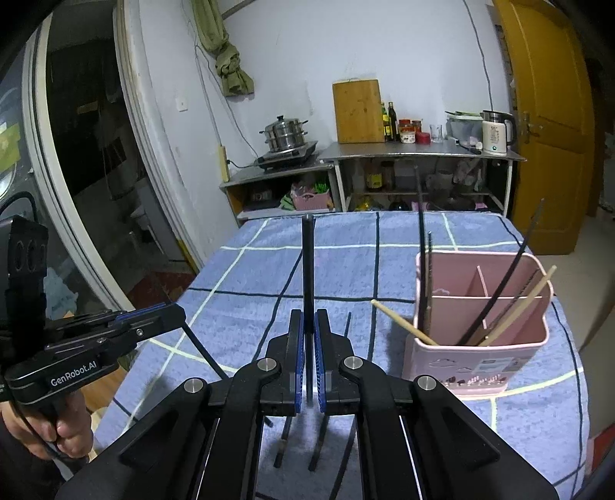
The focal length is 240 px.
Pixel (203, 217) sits 51.8 inches from the camera.
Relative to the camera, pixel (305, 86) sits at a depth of 51.8 inches.
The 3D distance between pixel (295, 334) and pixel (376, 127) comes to 60.9 inches.
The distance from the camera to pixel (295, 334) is 3.8 inches.
